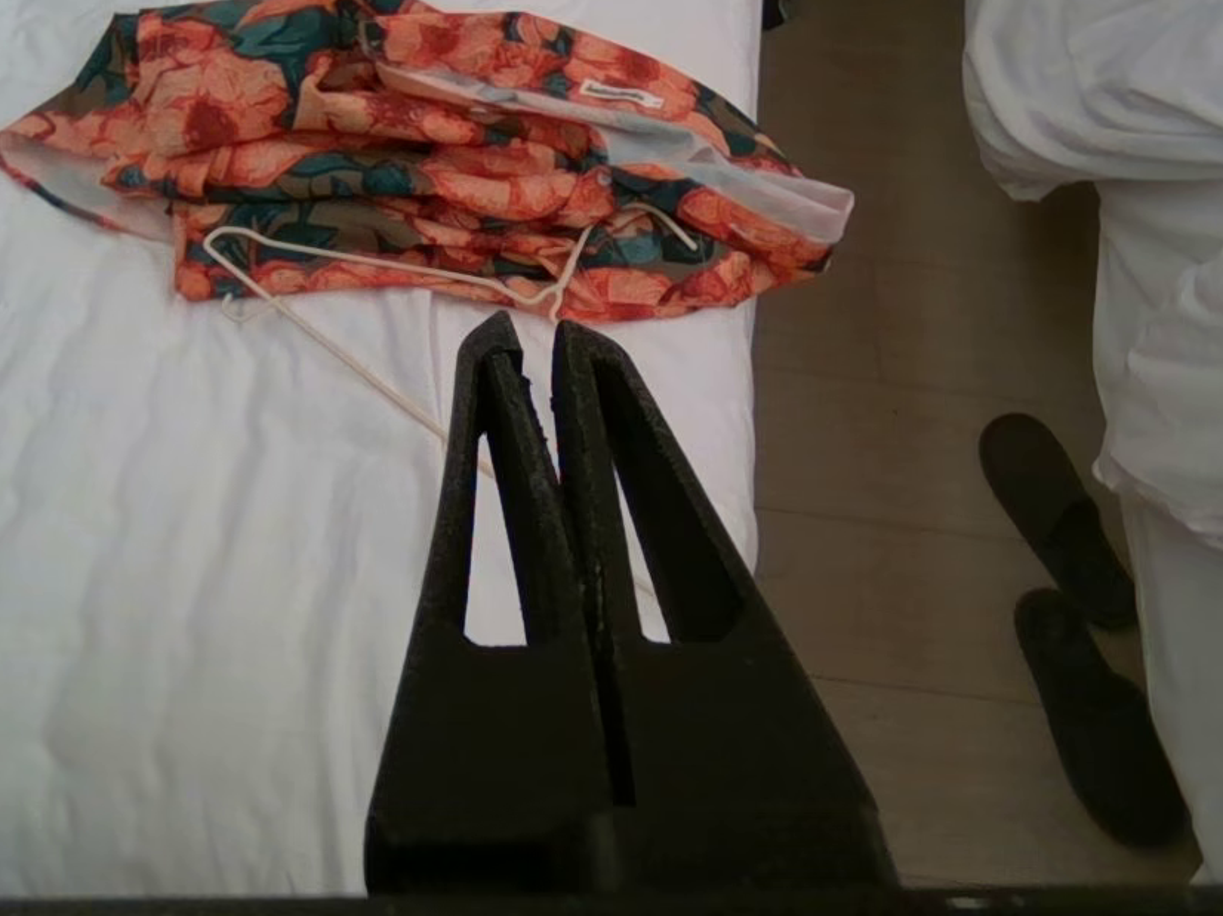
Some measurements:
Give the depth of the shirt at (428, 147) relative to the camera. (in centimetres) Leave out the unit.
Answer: 62.5
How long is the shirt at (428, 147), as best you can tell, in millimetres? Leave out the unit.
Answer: 539
